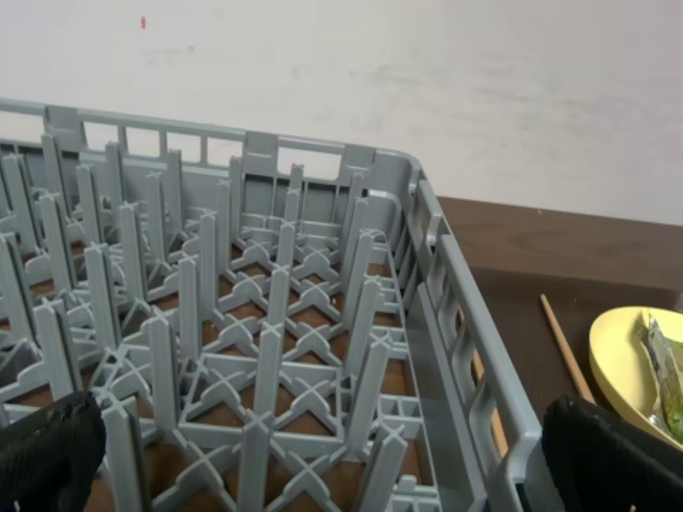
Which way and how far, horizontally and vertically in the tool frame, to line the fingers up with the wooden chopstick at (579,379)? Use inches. Right by 7.7 inches, down by 6.3 inches.
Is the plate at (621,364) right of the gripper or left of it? Right.
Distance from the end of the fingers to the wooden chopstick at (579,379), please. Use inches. 12.6 inches.
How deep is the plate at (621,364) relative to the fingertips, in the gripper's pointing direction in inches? 8.5 inches.
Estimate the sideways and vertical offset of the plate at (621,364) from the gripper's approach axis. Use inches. Right by 9.4 inches, down by 6.4 inches.
